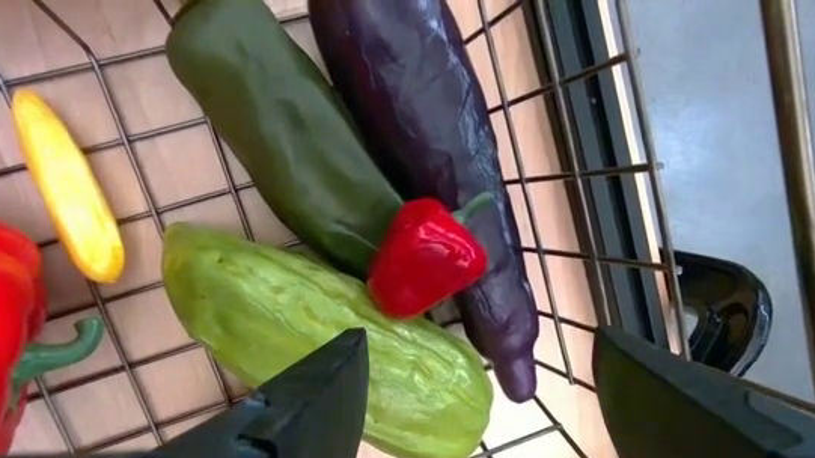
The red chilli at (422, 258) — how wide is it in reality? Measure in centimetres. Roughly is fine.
About 4 centimetres.

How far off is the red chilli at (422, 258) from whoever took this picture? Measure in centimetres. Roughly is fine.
About 14 centimetres.

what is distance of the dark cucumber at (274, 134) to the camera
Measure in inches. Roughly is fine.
About 6 inches.

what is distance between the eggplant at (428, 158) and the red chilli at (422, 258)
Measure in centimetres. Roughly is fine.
About 4 centimetres.

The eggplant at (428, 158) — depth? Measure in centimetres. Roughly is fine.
About 16 centimetres.

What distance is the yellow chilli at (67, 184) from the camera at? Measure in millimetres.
About 156 millimetres.

